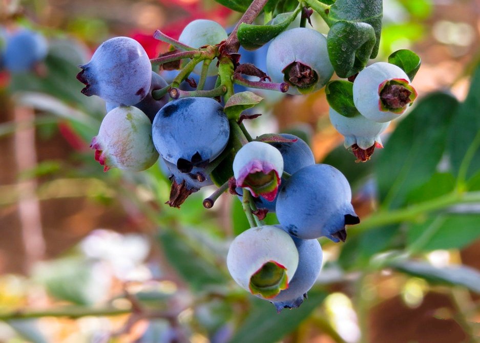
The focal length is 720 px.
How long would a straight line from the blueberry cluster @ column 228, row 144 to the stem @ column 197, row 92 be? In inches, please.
0.5 inches
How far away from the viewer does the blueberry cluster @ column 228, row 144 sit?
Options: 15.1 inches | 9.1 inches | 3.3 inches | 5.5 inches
5.5 inches
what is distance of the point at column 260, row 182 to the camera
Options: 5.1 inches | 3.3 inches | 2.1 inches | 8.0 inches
5.1 inches
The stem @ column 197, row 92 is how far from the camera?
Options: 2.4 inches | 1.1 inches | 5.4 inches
5.4 inches
